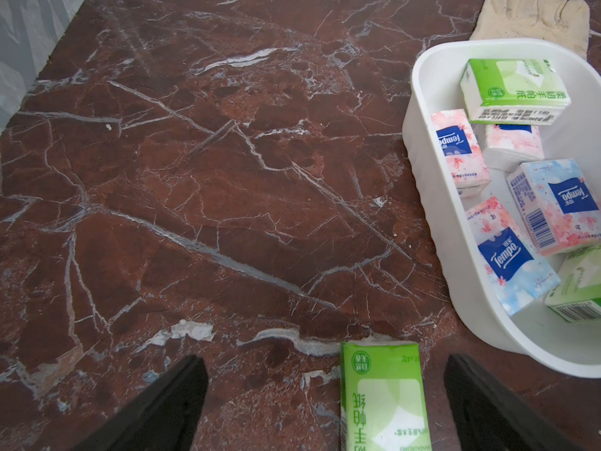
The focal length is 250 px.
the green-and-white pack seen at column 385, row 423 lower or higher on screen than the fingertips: lower
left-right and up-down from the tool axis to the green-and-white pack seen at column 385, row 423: right 0.04 m, down 0.08 m
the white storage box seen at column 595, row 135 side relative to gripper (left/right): right
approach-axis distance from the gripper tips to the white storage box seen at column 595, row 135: 0.16 m
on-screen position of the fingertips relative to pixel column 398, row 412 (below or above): above
